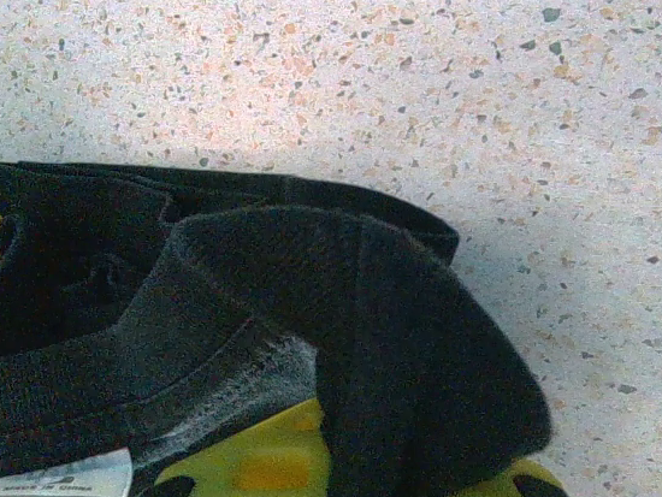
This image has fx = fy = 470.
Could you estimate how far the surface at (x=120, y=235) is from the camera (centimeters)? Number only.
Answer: 15.3
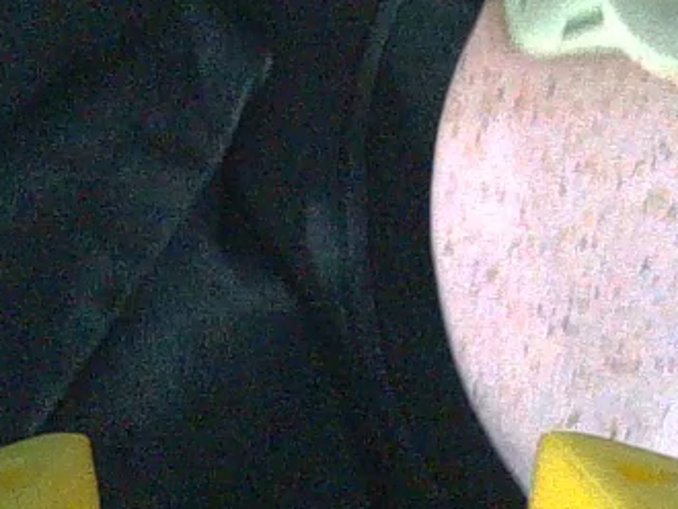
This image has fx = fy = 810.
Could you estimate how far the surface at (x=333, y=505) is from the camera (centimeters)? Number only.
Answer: 23.0
